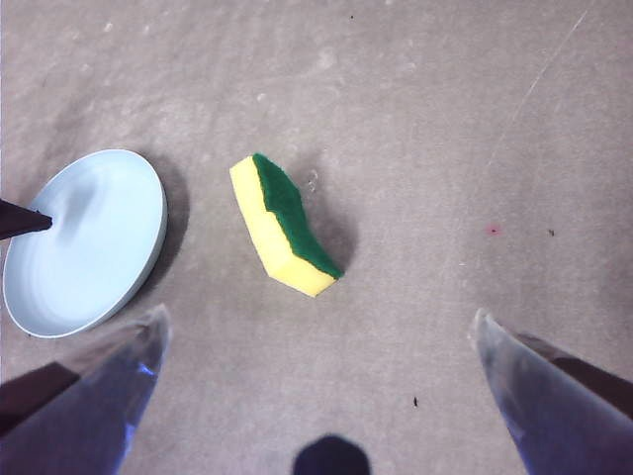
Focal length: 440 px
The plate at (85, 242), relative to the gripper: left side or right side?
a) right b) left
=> b) left
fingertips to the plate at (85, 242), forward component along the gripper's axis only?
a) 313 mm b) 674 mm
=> a) 313 mm
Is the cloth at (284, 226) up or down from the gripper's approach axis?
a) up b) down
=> b) down
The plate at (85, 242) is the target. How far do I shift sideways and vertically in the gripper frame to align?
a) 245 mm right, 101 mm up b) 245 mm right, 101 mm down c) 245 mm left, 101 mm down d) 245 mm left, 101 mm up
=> c) 245 mm left, 101 mm down
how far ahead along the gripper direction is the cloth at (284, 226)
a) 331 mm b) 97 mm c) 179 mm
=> c) 179 mm
